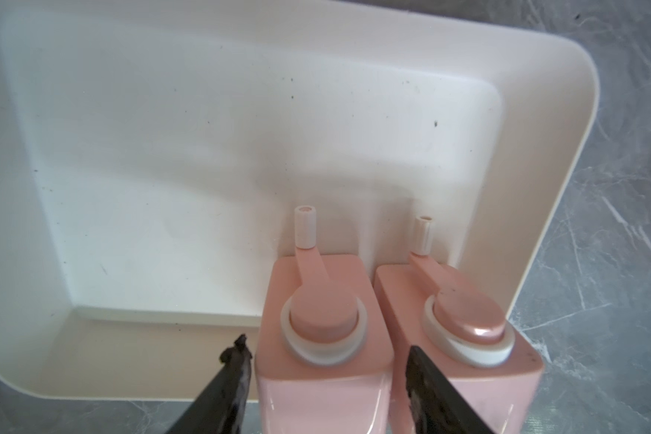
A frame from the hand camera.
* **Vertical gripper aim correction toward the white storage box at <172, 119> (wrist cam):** Up.
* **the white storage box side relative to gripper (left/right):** Left.
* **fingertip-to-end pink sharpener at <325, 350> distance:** 1 centimetre.
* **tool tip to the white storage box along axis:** 7 centimetres.
